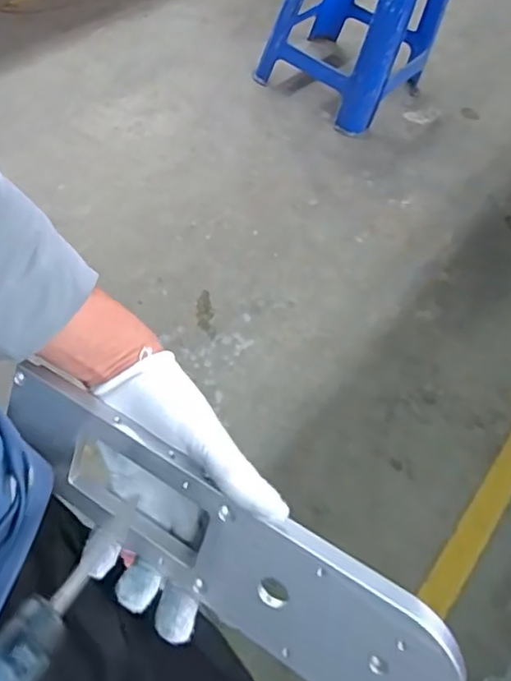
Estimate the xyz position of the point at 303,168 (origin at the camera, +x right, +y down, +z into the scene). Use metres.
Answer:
(0.110, -0.401, 1.311)

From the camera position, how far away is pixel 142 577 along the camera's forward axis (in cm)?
40.5

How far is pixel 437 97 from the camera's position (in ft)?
4.716

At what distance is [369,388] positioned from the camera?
1.078 metres

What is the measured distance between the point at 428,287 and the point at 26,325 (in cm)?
97.3

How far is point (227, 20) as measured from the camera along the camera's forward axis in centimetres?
149.2

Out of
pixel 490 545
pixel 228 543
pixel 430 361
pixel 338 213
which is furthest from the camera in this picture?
pixel 338 213

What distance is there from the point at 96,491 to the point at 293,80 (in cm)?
128.0

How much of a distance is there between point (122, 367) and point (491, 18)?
5.680ft

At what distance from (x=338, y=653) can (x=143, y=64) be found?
4.504ft

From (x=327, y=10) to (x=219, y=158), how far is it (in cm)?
55.7

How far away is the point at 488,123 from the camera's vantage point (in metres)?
1.422

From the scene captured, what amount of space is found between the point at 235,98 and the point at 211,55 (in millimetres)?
174

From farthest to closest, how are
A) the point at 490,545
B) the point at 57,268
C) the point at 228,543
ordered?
the point at 490,545 → the point at 228,543 → the point at 57,268

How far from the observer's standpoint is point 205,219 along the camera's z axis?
119.3cm

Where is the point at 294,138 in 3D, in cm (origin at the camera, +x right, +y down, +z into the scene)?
(9.7, -49.6, 136.5)

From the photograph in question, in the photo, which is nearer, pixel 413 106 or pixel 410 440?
pixel 410 440

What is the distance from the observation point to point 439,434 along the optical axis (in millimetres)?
1078

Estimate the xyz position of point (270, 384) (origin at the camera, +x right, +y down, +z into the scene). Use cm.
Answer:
(1.5, 6.1, 106.3)

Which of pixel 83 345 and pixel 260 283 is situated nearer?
pixel 83 345

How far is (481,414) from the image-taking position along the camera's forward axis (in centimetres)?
110.5

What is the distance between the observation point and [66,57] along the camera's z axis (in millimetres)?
1343
